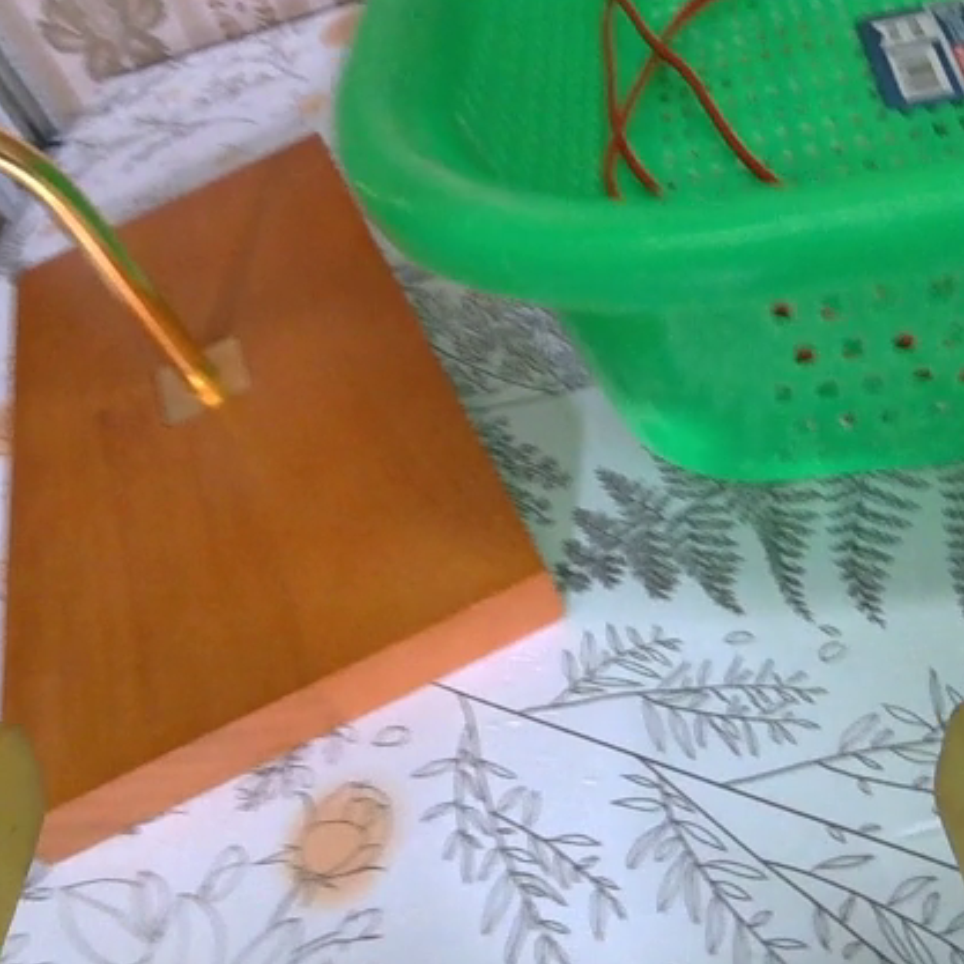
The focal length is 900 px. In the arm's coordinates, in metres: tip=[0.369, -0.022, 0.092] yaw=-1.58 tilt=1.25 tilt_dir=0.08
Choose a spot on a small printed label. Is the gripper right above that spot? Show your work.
Small printed label: pixel (935, 54)
Spot straight below the gripper: (612, 954)
Gap right in the image ≈ 0.126 m
Gap up in the image ≈ 0.222 m
Image right, in the arm's axes = (cos(yaw), sin(yaw)) = (cos(-1.58), sin(-1.58)) = (-0.009, -1.000)
Image up, in the arm's axes = (-sin(yaw), cos(yaw)) = (1.000, -0.009)
Move = gap right × image right + gap up × image up = 0.126 × (-0.009, -1.000) + 0.222 × (1.000, -0.009) = (0.221, -0.128) m
Target = tip + move = (0.369, -0.022) + (0.221, -0.128) = (0.590, -0.150) m
Distance to move = √(0.221² + (-0.128)²) = 0.255 m
Lined up (within 0.02 m)? 0.255 ≥ 0.02, so no
